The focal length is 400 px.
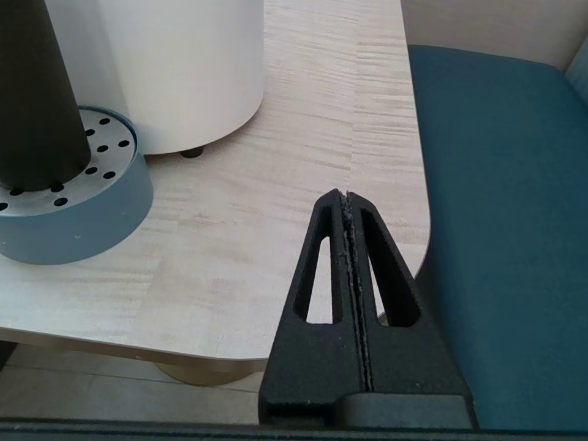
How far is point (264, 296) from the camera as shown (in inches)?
10.14

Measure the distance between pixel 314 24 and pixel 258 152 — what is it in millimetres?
299

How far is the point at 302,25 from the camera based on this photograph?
0.550 metres

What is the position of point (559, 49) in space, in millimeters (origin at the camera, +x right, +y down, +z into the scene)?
(842, -542, 1208)

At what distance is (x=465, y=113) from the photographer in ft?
3.223

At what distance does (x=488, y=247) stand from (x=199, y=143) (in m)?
0.579

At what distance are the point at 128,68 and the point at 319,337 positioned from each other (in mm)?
260

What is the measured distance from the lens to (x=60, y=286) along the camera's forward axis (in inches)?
10.15

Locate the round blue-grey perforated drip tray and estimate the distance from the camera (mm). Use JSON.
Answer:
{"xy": [53, 214], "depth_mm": 243}

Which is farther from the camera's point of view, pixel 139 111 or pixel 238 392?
pixel 238 392

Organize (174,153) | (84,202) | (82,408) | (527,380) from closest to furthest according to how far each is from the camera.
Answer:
1. (84,202)
2. (174,153)
3. (527,380)
4. (82,408)

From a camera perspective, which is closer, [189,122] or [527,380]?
[189,122]

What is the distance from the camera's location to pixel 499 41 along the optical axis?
121.8cm

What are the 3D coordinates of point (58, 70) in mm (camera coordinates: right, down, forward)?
(-135, -86, 227)

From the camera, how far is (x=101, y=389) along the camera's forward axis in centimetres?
94.8

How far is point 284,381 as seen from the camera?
7.0 cm

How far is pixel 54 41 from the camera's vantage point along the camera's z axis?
0.221 meters

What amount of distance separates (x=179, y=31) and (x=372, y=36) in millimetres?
354
